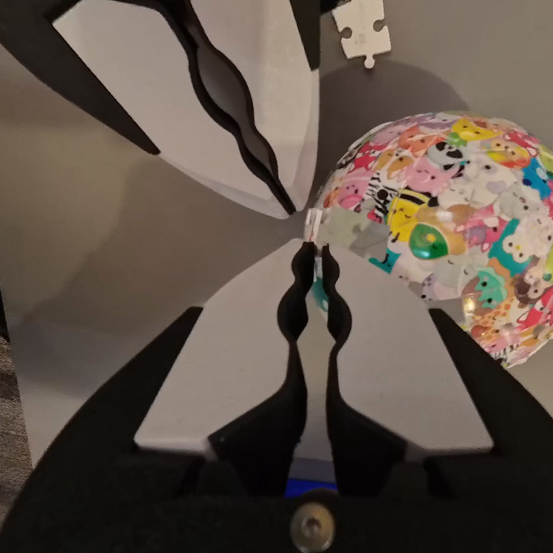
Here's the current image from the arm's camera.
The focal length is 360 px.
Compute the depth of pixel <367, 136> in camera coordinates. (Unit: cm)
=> around 15.1 cm
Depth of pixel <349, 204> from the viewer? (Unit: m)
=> around 0.132 m
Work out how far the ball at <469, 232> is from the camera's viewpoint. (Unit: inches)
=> around 4.3 in
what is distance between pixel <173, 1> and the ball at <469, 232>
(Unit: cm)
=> around 20.4 cm
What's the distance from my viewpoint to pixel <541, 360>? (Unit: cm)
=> around 26.8 cm
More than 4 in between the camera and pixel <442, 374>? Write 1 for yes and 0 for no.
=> 0
